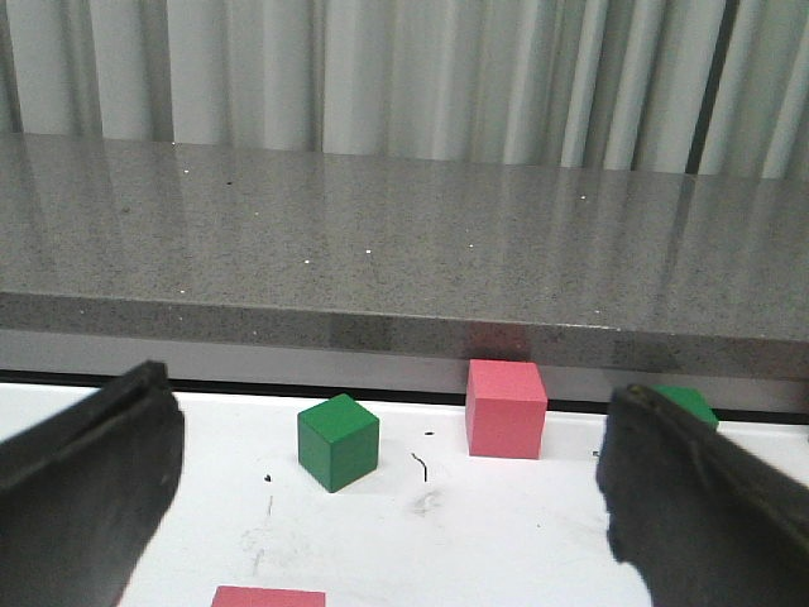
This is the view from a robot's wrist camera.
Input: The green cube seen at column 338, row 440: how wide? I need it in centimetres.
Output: 7.6 cm
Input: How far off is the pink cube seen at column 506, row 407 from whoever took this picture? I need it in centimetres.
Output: 51.2 cm
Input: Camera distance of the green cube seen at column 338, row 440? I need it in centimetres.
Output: 46.9 cm
